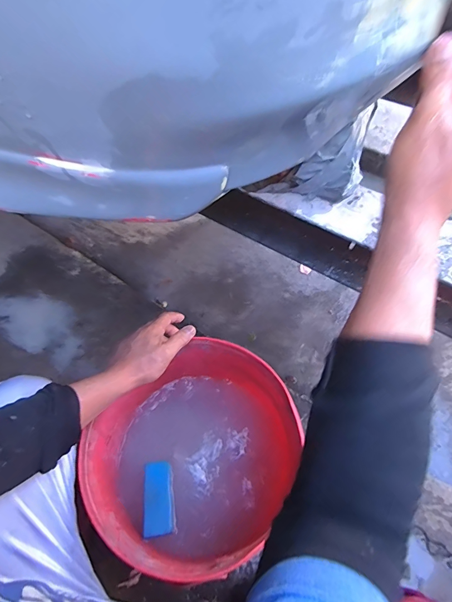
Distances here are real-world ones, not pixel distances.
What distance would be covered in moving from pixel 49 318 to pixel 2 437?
0.744 m

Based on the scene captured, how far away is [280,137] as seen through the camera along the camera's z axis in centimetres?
26.9

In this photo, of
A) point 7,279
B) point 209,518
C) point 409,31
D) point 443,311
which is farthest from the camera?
point 7,279

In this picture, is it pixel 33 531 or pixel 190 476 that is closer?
pixel 33 531

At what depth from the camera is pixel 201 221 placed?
132.6 centimetres

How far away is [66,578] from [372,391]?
0.437 meters

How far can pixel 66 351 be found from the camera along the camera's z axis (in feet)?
3.325

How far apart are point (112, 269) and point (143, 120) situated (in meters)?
1.056

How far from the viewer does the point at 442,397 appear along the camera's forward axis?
36.99 inches

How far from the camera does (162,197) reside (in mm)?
312

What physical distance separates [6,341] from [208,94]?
1.055 metres

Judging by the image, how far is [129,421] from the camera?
65.3 centimetres

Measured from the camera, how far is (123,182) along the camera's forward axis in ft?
0.972

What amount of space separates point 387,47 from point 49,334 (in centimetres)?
104.4

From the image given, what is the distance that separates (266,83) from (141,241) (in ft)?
3.756

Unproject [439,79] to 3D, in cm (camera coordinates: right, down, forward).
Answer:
(13.9, -14.5, 23.8)

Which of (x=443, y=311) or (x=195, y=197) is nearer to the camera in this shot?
(x=195, y=197)

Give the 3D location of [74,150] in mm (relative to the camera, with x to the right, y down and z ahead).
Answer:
(-113, -113, 274)

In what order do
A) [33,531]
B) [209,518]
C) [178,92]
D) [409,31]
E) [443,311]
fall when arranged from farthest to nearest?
[443,311] → [209,518] → [33,531] → [409,31] → [178,92]

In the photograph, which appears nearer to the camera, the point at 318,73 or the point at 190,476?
the point at 318,73

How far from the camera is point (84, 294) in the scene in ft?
3.568

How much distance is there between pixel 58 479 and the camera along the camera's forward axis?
0.466 meters

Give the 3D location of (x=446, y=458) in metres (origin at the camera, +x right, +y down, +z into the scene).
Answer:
(0.520, 0.371, 0.862)
